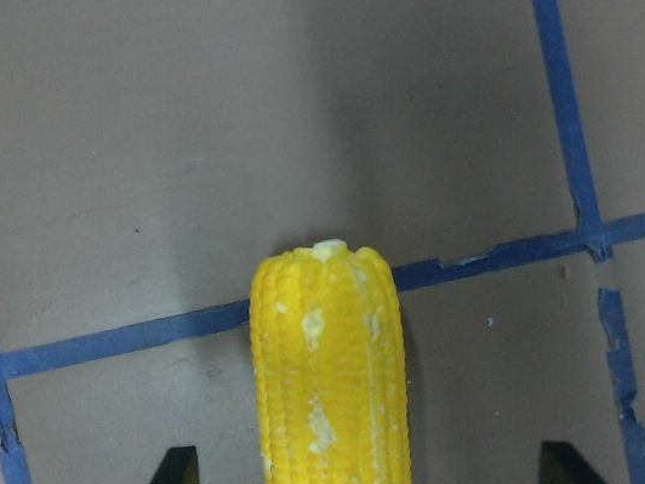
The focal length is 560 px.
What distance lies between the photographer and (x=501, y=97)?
21.8cm

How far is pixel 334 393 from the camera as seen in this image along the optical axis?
16.8 centimetres

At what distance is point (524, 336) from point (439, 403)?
4.2cm

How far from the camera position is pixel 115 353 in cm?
21.2

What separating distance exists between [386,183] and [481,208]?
3.8 cm

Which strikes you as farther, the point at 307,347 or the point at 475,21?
the point at 475,21

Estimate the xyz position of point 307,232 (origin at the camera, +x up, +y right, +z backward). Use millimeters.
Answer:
(4, -6, -215)

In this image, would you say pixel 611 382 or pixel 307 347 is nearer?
pixel 307 347

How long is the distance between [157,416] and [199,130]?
110 millimetres

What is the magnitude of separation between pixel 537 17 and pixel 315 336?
0.151 metres

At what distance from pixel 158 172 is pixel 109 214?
0.078 ft

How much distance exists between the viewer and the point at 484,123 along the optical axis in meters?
0.218

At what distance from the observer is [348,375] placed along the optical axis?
16.8 cm

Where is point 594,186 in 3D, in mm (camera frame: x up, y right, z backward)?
(22, 106, -221)

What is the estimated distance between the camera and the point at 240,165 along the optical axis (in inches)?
8.41

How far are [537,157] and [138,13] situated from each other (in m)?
0.161

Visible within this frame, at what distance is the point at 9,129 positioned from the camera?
0.686 feet

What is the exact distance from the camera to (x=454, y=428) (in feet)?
0.717

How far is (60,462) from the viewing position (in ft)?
0.692

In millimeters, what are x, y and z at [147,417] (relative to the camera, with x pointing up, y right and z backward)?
(-67, -67, -212)

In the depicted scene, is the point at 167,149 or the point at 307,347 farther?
the point at 167,149
